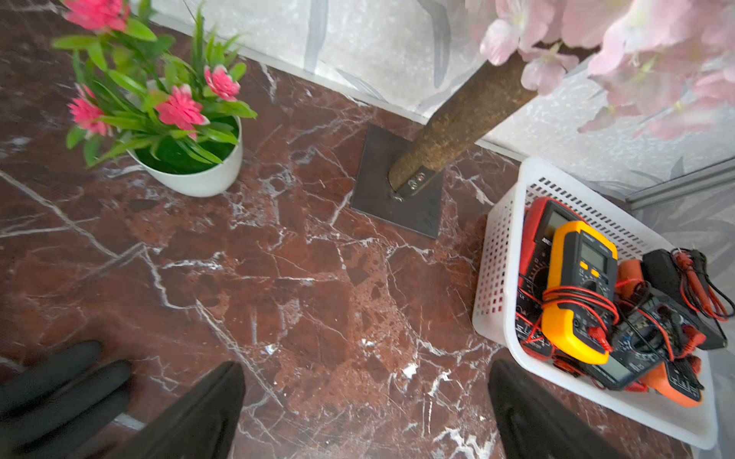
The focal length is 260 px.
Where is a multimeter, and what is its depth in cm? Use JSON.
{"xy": [583, 266], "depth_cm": 28.8}
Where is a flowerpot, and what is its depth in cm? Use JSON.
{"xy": [205, 184], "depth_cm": 25.5}
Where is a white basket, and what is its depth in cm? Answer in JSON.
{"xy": [498, 259], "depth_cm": 34.9}
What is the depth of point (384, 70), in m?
0.41
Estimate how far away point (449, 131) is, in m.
0.27
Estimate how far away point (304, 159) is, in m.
0.36
